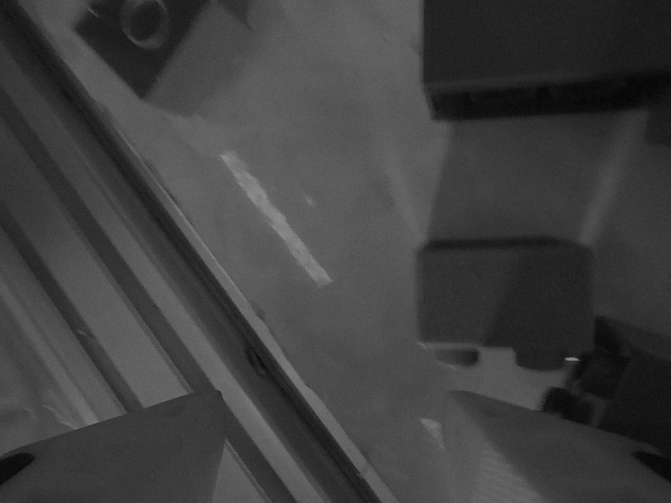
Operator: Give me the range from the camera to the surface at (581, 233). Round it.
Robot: 4 inches.
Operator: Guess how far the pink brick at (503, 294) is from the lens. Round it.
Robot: 3 inches.
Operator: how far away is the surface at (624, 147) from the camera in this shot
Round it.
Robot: 4 inches.
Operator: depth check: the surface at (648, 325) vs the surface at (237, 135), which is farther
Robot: The surface at (237, 135).
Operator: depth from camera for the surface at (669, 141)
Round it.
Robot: 4 inches.
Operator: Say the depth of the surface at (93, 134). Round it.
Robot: 5 inches.
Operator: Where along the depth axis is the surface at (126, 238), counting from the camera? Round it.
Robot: 5 inches.
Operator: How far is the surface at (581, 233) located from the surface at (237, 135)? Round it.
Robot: 4 inches.
